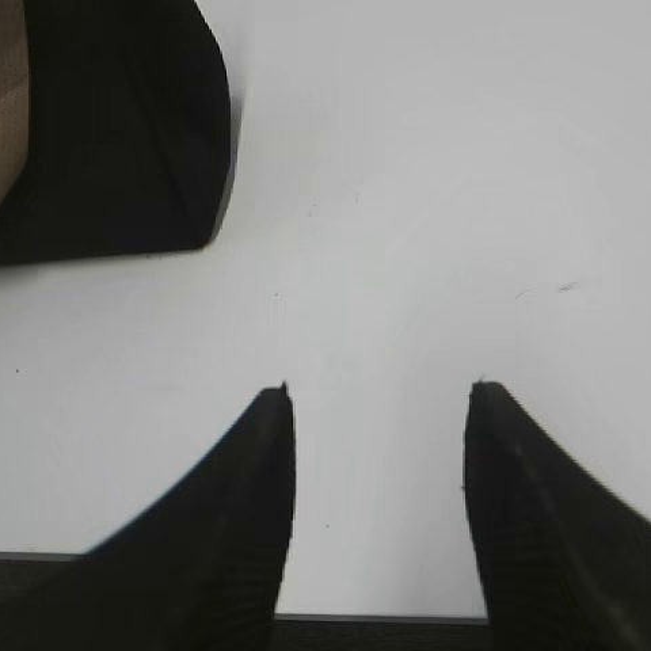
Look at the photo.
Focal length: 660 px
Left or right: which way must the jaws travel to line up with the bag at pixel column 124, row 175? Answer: left
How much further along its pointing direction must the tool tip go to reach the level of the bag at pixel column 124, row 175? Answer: about 25.5 cm
